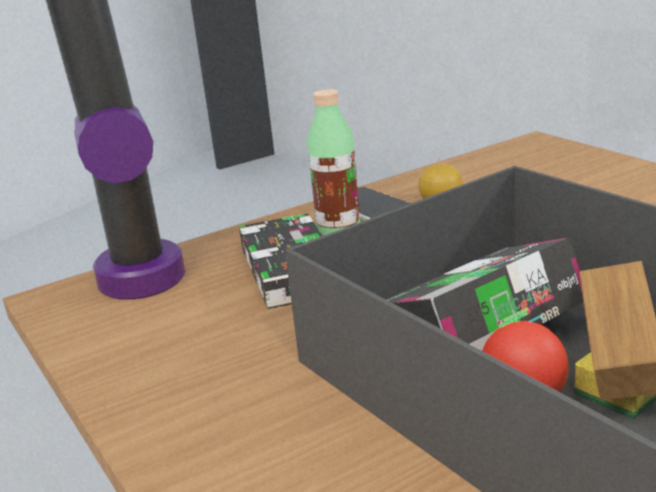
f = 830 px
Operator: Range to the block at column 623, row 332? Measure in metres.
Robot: 0.67
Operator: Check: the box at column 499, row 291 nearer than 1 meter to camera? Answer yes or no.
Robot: Yes.
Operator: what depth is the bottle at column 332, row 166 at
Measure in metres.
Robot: 1.03
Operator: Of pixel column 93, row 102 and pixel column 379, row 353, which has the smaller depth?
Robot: pixel column 379, row 353
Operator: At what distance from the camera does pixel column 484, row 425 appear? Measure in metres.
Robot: 0.59
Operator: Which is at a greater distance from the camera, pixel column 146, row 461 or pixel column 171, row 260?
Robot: pixel column 171, row 260
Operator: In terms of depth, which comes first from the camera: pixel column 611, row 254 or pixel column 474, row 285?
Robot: pixel column 474, row 285
